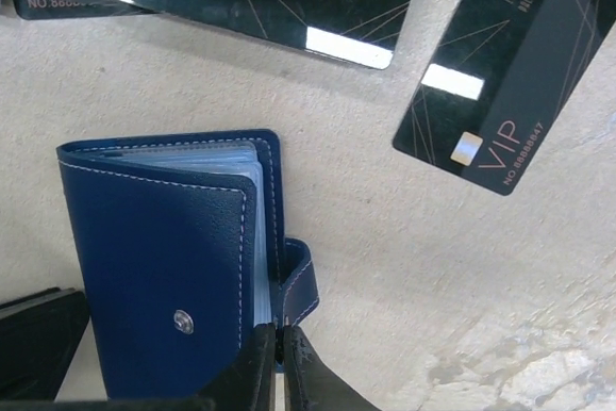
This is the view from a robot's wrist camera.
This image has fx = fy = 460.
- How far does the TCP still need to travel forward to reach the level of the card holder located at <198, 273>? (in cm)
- Around 2.5 cm to go.
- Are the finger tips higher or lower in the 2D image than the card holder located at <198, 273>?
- In the 2D image, the finger tips appear lower than the card holder located at <198, 273>.
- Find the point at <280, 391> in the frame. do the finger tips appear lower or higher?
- In the frame, the finger tips appear higher than the point at <280, 391>.
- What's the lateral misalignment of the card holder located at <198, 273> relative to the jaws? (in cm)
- Probably 2.9 cm to the left.
